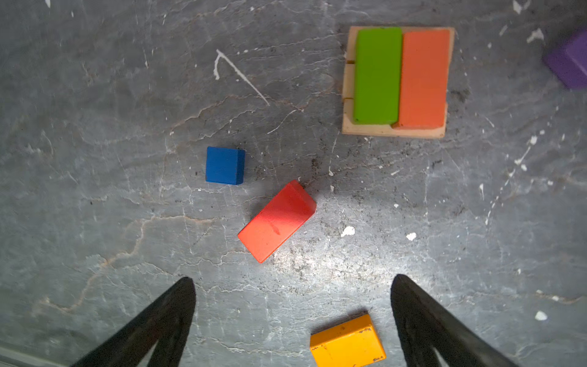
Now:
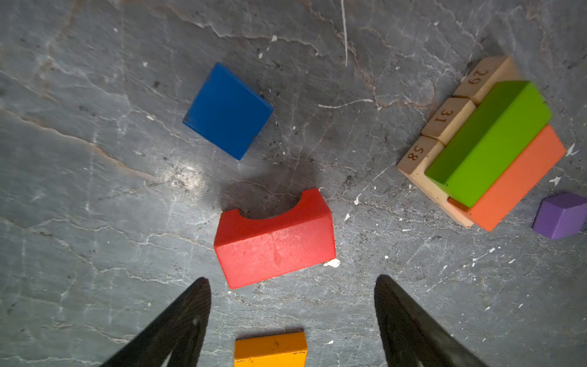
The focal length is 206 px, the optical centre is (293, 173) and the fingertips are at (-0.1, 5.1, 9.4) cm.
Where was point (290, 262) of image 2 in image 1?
[285, 229]
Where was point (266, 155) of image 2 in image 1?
[256, 177]
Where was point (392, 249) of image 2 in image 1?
[396, 196]
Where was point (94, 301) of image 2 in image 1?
[210, 316]
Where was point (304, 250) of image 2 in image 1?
[288, 216]
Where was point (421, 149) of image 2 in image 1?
[343, 111]
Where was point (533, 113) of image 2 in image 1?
[381, 38]
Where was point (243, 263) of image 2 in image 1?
[257, 241]
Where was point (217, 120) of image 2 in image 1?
[217, 170]
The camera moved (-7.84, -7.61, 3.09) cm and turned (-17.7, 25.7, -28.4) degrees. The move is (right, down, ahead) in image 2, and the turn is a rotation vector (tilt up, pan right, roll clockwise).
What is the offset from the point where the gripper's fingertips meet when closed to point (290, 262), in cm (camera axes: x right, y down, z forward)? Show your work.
Same point in image 1: (285, 229)
Lens distortion: small
Without the rotation = (285, 229) rotated by (17.7, -25.7, 28.4) degrees = (175, 132)
Shift in y = 132 − 262 = -130 px
Pixels from centre = 132 − 173 = -41 px
Depth = (focal length × move down − pixels from centre × move ahead) / shift = (206 × (-7.61) − (-41) × 3.09) / (-130) = (-1567.66 − (-126.69)) / (-130) = -1440.97 / (-130) = 11.1 cm
Right of the camera ≈ -0.2 cm
Down from the camera ≈ 4.5 cm
Offset = (right, down, depth) − fingertips = (-0.2, 4.5, 11.1) − (-0.1, 5.1, 9.4) = (-0.1, -0.6, 1.7) cm
Between the fingers? no
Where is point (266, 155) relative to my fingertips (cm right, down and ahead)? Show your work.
Same point in image 1: (256, 177)
Lens distortion: small
Without the rotation = (256, 177) rotated by (17.7, -25.7, 28.4) degrees = (163, 56)
Shift in x = 163 − 266 = -103 px
Pixels from centre = 163 − 293 = -130 px
Depth = (focal length × move right − pixels from centre × move ahead) / shift = (206 × (-7.84) − (-130) × 3.09) / (-103) = (-1615.04 − (-401.7)) / (-103) = -1213.34 / (-103) = 11.8 cm
Right of the camera = (x − centre x) × depth / focal length = (266 − 293) × 11.8 / 206 = -1.5 cm
Down from the camera = (y − centre y) × depth / focal length = (155 − 173) × 11.8 / 206 = -1.0 cm
Offset = (right, down, depth) − fingertips = (-1.5, -1.0, 11.8) − (-0.1, 5.1, 9.4) = (-1.4, -6.1, 2.4) cm
Between the fingers? no
